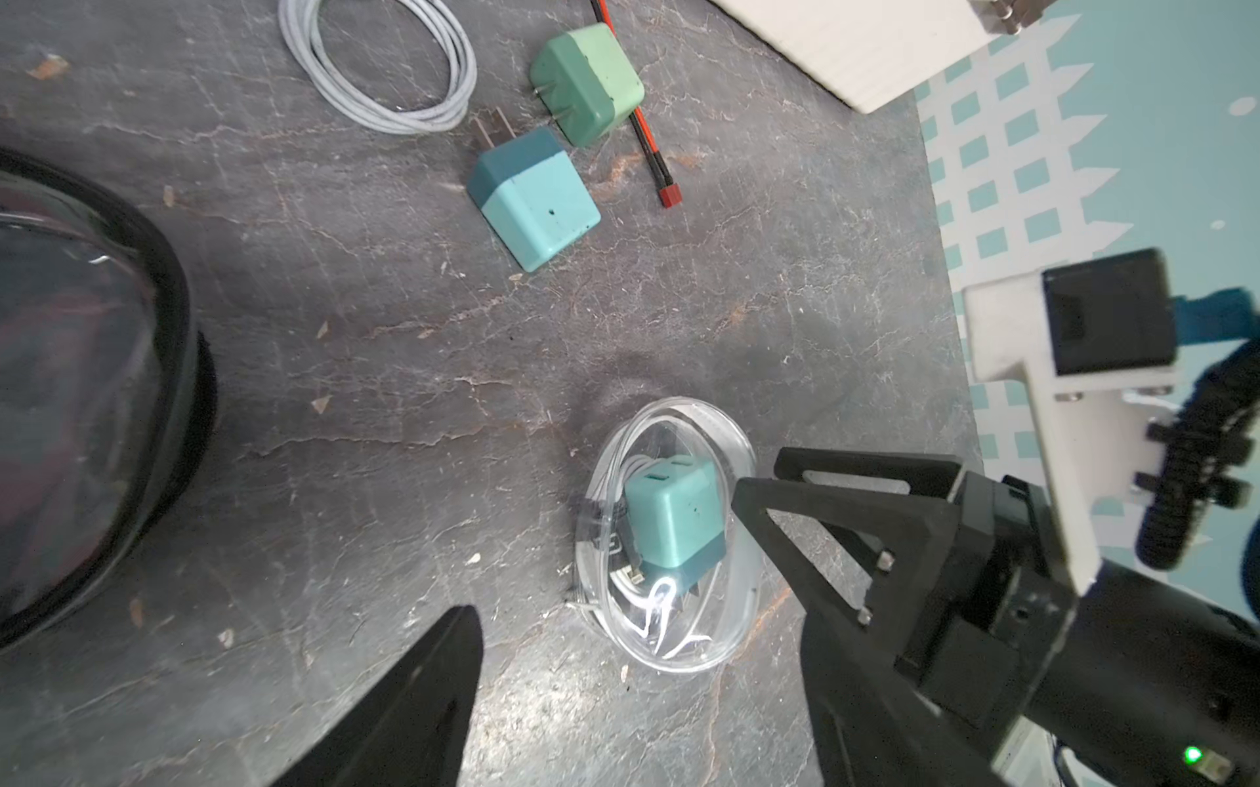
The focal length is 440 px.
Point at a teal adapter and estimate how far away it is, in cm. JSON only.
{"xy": [527, 189], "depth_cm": 18.2}
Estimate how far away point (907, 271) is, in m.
0.49
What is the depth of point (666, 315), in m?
0.26
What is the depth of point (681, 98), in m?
0.29
